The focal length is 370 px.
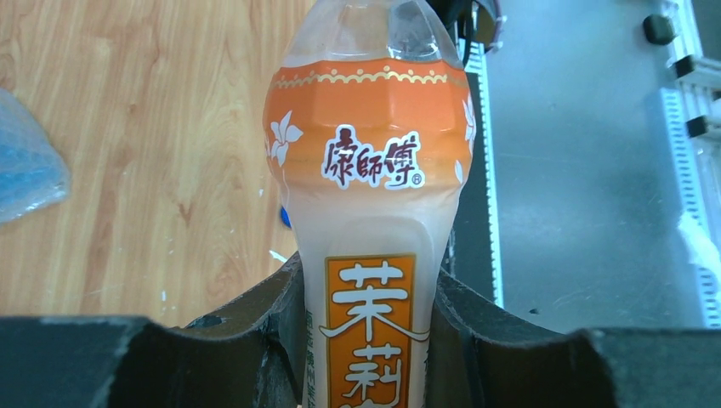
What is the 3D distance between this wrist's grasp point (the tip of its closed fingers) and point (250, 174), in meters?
0.25

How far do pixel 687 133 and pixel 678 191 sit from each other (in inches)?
4.43

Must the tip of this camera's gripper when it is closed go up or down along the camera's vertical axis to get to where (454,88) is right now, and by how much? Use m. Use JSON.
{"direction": "up", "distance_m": 0.045}

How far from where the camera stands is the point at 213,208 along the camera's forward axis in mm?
345

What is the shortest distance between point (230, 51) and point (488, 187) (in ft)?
1.07

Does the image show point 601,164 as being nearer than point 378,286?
No

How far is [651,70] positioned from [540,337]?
728 millimetres

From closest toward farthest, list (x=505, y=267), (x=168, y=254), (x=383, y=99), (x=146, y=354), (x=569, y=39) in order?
(x=146, y=354) < (x=383, y=99) < (x=168, y=254) < (x=505, y=267) < (x=569, y=39)

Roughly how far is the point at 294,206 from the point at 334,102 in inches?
0.97

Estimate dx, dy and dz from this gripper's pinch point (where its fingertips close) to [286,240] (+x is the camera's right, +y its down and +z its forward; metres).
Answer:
(-0.078, 0.015, 0.209)

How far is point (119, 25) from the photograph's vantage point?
13.89 inches

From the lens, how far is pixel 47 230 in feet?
0.99

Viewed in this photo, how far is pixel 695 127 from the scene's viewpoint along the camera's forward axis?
0.58 m

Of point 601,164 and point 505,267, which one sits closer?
point 505,267

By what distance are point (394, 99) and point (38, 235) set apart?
35.7cm

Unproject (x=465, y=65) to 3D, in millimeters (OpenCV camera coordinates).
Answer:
(120, -174, 447)

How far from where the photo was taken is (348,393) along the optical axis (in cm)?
9.8

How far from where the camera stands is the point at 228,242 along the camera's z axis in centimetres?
34.2

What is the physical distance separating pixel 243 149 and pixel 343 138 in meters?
0.32

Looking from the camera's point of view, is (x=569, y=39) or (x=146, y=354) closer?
(x=146, y=354)

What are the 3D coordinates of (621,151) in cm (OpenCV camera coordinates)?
(37.1, -8.2, 53.0)

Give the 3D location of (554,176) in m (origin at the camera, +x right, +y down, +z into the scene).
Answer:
(0.246, -0.041, 0.480)

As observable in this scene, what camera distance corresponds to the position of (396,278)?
0.09m

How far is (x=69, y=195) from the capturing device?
31.0 centimetres

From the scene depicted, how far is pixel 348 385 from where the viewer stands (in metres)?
0.10

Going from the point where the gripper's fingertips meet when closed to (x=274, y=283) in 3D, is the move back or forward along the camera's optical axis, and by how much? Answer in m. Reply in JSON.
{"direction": "back", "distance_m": 0.050}

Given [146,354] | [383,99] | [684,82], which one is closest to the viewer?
[146,354]
